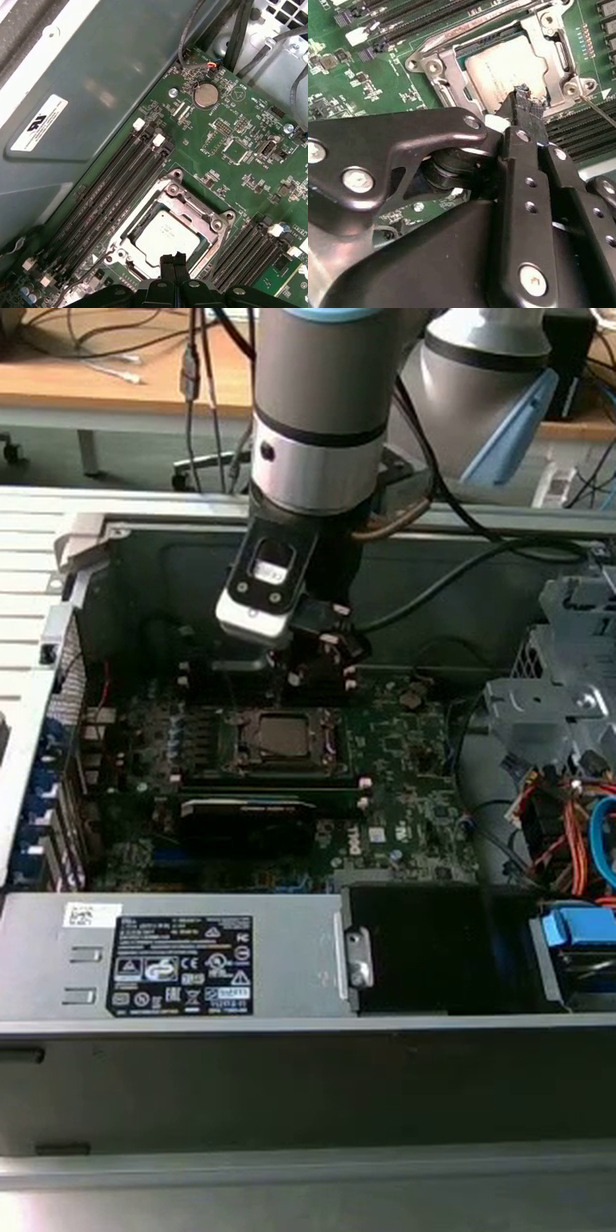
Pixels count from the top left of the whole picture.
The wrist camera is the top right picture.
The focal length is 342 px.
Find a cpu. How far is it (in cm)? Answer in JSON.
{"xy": [499, 71], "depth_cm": 19.8}
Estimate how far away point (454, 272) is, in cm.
6.9
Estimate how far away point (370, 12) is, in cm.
17.9
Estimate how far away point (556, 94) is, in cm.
20.8
